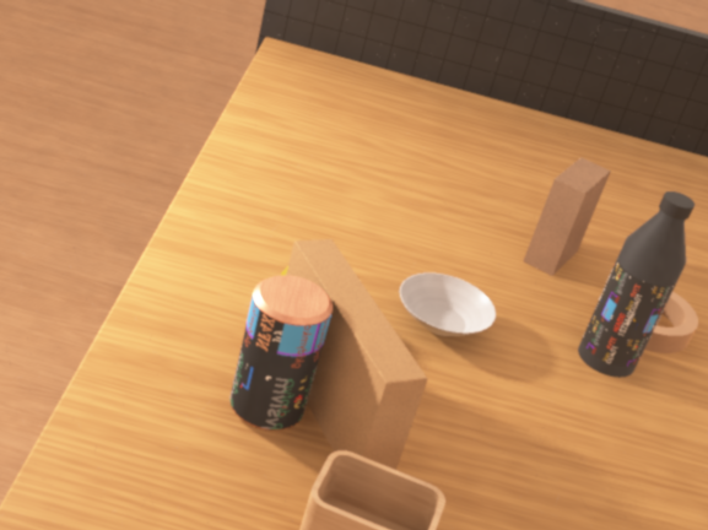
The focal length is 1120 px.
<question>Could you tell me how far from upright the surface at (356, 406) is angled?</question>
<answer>0°.</answer>
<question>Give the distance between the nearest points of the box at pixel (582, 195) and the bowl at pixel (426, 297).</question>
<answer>14.1 centimetres.</answer>
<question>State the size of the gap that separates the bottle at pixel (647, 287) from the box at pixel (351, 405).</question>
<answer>28.1 centimetres.</answer>
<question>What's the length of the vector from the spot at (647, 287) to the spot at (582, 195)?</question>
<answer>17.4 centimetres.</answer>
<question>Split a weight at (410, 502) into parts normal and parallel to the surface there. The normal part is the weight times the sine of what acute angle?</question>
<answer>0°.</answer>
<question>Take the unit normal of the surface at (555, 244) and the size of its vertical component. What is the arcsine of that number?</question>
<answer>0°.</answer>
